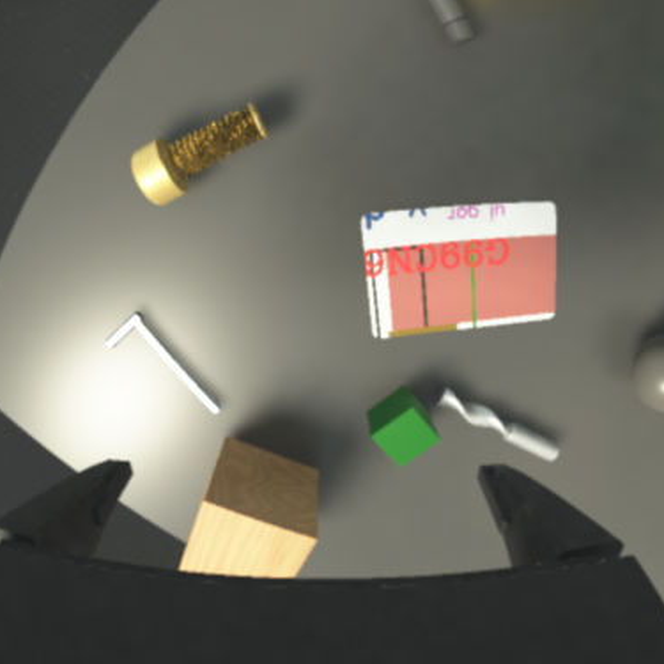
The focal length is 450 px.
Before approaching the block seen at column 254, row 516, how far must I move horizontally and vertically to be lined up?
0.026 m left / 0.054 m down
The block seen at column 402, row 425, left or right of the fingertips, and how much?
0.037 m right
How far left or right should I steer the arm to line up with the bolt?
0.042 m left
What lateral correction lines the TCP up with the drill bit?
0.092 m right
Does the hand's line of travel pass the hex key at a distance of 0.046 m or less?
no
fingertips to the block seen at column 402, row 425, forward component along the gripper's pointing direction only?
~0.069 m
